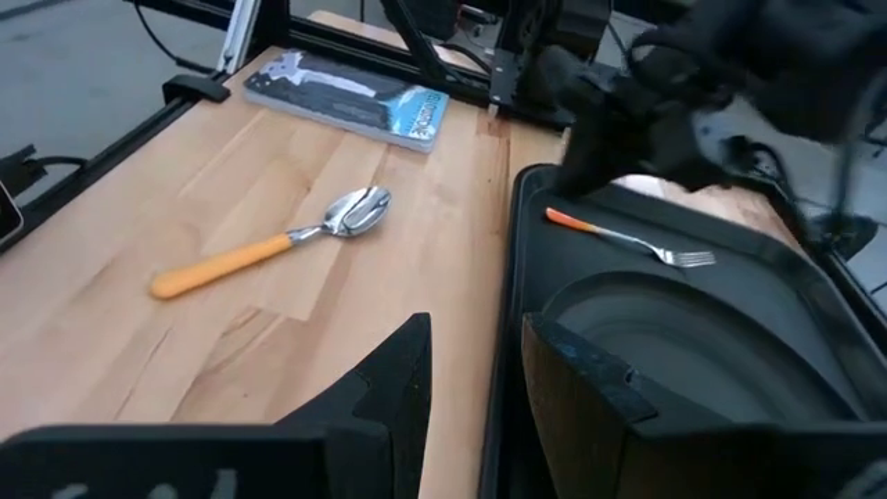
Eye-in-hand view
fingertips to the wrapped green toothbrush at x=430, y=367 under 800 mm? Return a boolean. There isn't a wrapped green toothbrush in this view.
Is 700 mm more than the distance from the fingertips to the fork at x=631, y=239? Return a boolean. true
